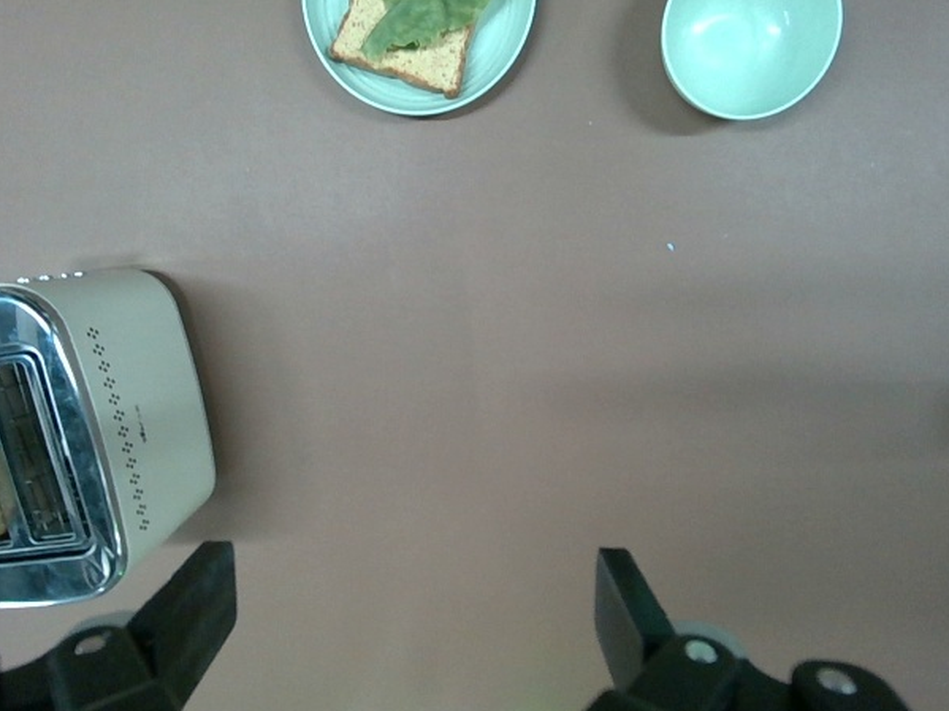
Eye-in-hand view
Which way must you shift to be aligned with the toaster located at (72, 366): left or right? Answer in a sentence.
For alignment with the toaster located at (72, 366), the direction of travel is left.
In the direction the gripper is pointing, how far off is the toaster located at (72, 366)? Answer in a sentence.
The forward offset of the toaster located at (72, 366) from the gripper's fingertips along the tool axis is 0.280 meters.
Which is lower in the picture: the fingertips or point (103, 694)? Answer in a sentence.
In the picture, point (103, 694) appears lower than the fingertips.
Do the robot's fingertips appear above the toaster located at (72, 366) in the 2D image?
No.
